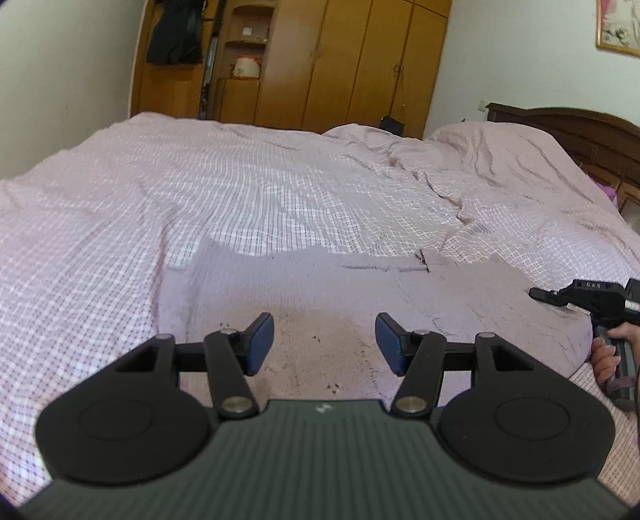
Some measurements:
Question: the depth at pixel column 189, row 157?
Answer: Looks like 632 mm.

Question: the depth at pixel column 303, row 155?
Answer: Looks like 876 mm.

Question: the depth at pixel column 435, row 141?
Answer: Looks like 1526 mm.

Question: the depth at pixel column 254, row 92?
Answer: Looks like 2521 mm.

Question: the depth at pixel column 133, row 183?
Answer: Looks like 434 mm.

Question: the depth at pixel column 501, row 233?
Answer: Looks like 606 mm.

